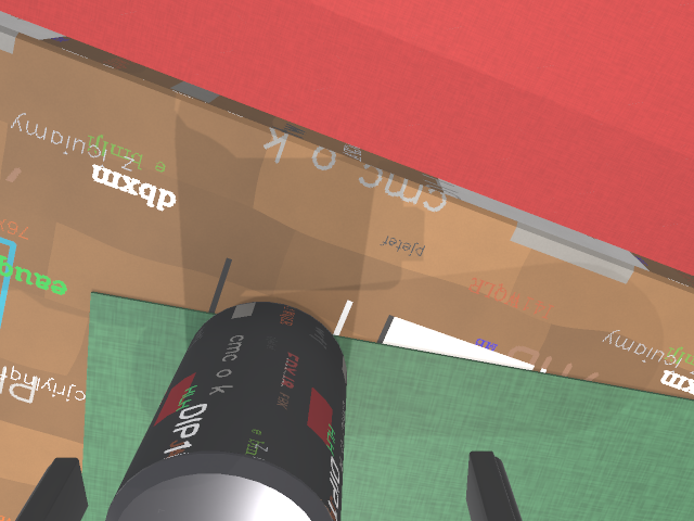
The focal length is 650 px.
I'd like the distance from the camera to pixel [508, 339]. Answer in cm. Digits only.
29.7
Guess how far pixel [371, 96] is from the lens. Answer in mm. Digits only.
1102
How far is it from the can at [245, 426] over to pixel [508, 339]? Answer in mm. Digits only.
140
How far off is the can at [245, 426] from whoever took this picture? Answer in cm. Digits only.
20.6
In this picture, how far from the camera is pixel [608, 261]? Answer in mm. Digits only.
282
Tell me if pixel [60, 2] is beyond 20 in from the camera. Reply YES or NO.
YES
